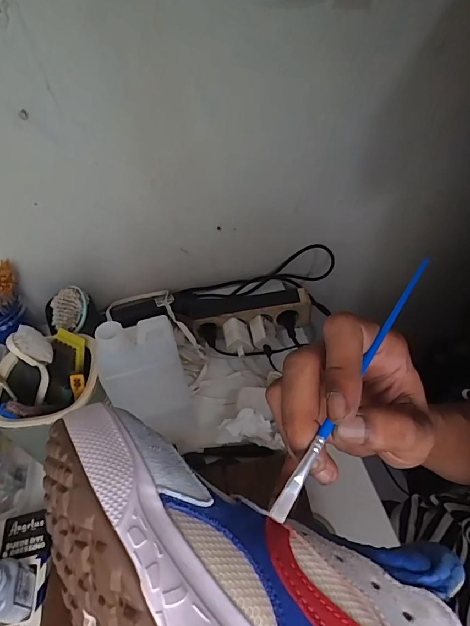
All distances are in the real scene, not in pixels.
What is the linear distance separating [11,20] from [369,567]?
0.582 metres

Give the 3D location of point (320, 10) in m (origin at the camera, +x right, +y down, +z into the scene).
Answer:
(0.107, -0.377, 0.489)

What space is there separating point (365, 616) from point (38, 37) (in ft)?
1.913

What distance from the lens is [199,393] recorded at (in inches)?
23.17

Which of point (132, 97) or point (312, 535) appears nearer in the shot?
point (312, 535)

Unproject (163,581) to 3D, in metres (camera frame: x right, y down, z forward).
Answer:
(-0.023, 0.084, 0.124)

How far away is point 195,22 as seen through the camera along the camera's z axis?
0.490 m

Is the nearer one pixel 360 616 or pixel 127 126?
pixel 360 616

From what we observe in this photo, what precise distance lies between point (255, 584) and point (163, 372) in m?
0.315

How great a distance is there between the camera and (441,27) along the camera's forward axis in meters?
0.537

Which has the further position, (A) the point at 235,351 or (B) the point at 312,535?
(A) the point at 235,351

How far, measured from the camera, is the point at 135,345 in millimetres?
427

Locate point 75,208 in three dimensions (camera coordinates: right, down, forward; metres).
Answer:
(-0.246, -0.162, 0.606)

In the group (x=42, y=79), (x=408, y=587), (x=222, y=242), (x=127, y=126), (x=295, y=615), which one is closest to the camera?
(x=295, y=615)

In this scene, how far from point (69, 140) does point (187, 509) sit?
0.521m

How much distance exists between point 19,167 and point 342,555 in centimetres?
59.5

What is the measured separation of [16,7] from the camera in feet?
1.376

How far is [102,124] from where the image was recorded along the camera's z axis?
51.0cm

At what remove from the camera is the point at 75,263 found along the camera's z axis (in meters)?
0.677

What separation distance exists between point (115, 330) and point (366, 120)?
57.2 centimetres

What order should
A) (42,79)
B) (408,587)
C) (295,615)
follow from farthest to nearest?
(42,79) → (408,587) → (295,615)

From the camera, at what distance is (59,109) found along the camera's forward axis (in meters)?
0.491

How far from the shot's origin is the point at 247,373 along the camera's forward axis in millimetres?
616
